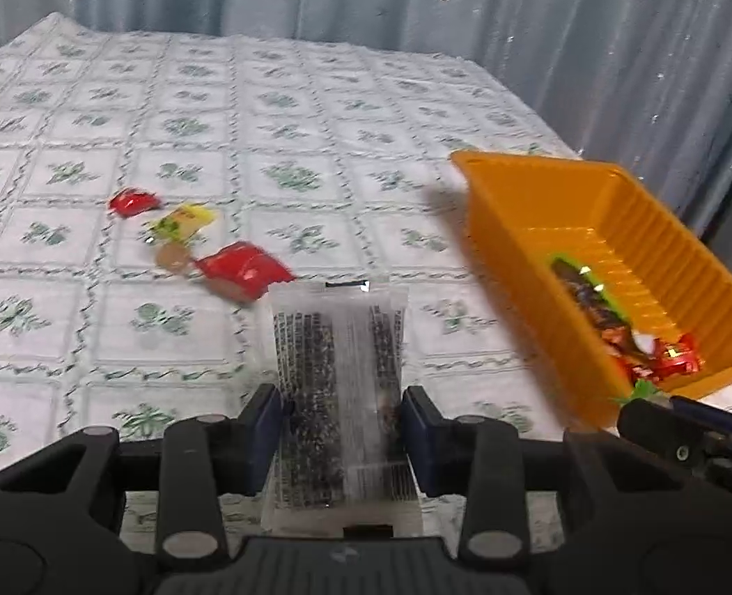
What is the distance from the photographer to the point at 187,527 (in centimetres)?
6.5

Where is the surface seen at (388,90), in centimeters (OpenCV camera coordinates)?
(3.1, -27.5, 65.4)

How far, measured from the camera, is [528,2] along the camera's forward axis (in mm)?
886

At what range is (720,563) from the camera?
0.165ft

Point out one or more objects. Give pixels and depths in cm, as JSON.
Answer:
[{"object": "yellow candy", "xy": [183, 223], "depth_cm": 36.5}, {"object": "red packet", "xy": [246, 269], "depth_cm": 30.9}, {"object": "small red candy", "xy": [134, 203], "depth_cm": 37.0}, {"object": "table", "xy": [9, 262], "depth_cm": 30.7}]

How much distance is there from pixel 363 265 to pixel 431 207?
113 mm

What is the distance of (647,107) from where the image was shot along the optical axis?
1.13 metres

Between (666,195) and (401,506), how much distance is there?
1.43 m

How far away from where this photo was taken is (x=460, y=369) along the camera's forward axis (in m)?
0.33

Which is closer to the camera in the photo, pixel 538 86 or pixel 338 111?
pixel 338 111

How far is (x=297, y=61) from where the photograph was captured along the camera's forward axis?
68.5 centimetres

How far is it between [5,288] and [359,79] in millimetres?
534

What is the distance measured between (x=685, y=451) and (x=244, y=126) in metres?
0.48

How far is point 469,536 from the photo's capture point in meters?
0.07

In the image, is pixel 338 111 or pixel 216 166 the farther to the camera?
pixel 338 111

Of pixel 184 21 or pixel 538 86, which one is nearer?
pixel 184 21

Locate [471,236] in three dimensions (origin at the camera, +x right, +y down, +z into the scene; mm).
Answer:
(90, -51, 435)

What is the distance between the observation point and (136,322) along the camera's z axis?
0.30m
